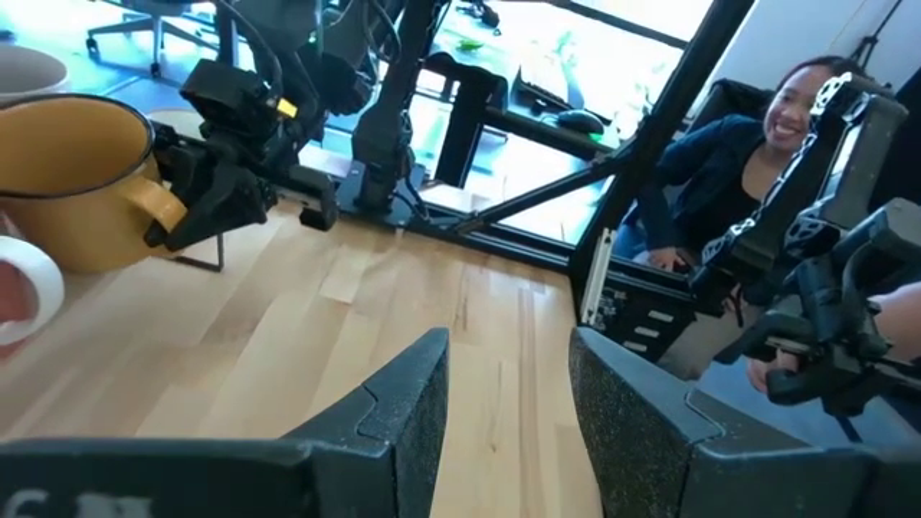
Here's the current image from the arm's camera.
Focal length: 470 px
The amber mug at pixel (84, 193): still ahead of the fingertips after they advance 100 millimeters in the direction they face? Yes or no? yes
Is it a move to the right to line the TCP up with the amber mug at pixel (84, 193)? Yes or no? no
